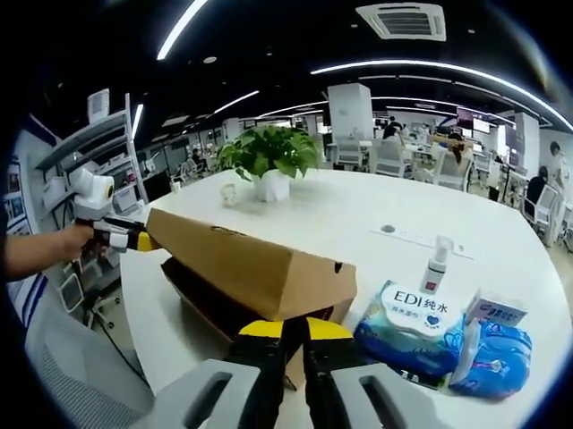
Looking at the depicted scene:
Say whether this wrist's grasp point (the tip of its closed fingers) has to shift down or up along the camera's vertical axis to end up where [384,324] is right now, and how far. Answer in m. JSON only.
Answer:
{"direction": "down", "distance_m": 0.050}

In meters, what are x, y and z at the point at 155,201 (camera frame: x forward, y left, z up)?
(1.175, 1.101, 0.225)

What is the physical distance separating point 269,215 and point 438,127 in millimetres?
6570

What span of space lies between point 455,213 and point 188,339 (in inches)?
31.85

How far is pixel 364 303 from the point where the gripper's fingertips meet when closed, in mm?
187

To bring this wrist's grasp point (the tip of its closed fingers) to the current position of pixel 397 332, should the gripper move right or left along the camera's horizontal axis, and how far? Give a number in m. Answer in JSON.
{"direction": "right", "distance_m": 0.100}

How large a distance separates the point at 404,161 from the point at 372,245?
2382 millimetres

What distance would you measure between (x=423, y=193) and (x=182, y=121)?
6.83 m

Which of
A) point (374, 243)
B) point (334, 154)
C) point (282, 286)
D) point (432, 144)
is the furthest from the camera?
point (334, 154)

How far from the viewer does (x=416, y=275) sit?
300 mm

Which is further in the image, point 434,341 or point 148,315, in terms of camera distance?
point 148,315

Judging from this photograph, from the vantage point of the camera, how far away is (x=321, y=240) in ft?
1.48

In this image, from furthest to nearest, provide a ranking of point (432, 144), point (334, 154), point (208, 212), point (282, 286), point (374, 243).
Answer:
point (334, 154)
point (432, 144)
point (208, 212)
point (374, 243)
point (282, 286)

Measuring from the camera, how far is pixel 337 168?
3.56 m

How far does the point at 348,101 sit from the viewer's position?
14.429ft

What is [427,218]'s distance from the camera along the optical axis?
1.574ft

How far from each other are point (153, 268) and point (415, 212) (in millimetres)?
812

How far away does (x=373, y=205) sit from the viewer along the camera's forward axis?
60.4 cm

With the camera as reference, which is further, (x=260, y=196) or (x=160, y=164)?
(x=160, y=164)

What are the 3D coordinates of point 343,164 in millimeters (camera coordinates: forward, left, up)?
(3173, -852, 1169)

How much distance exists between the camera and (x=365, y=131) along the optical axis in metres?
4.61

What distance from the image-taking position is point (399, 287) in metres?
0.22

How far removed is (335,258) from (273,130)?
19.26 inches

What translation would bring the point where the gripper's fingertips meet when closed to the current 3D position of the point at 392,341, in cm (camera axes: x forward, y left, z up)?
(3.9, -9.8, -7.2)

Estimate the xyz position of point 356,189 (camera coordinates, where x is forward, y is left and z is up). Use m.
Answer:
(0.754, -0.256, 0.169)

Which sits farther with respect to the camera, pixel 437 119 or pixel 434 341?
pixel 437 119

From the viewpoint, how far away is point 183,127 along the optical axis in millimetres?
5022
